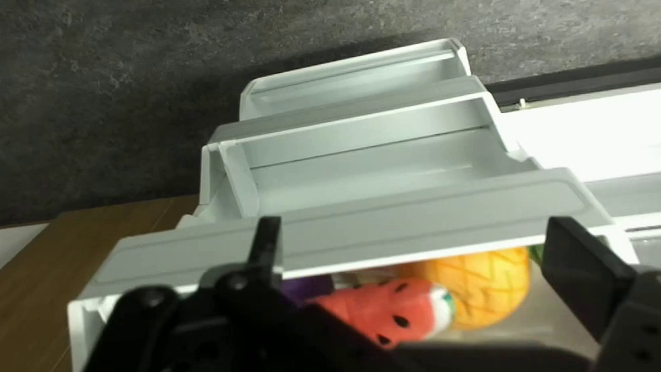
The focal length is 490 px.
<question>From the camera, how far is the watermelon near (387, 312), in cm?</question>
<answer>33.6</answer>
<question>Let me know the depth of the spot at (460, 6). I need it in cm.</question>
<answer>113.5</answer>
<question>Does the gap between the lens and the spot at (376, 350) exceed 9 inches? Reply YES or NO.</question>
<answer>NO</answer>
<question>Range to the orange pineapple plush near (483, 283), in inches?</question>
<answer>13.0</answer>
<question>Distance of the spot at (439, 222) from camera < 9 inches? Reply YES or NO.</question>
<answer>NO</answer>
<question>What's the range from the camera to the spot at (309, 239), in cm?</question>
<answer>37.4</answer>
